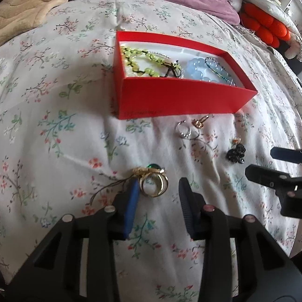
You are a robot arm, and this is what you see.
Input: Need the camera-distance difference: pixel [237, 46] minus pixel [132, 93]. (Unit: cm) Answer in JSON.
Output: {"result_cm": 18.2}
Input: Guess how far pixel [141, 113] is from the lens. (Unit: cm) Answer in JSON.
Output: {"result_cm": 14.3}
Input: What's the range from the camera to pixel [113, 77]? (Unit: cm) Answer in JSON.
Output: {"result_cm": 15.6}
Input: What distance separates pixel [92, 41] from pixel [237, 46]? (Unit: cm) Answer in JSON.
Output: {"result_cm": 41.1}
